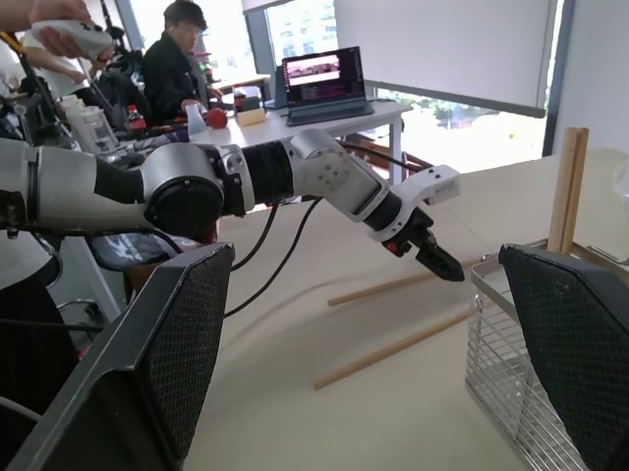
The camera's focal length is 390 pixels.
Do you see a laptop anywhere? Answer: Yep.
How much further away from here is the surface at (304, 381) than the surface at (508, 455)? Answer in a sentence. Answer: The camera's distance to the surface at (304, 381) is greater than its distance to the surface at (508, 455) by 9.1 cm.
Tell me the distance from the camera to the surface at (325, 185). Answer in a sentence. Answer: Seen from the camera, the surface at (325, 185) lies at a depth of 38.8 cm.
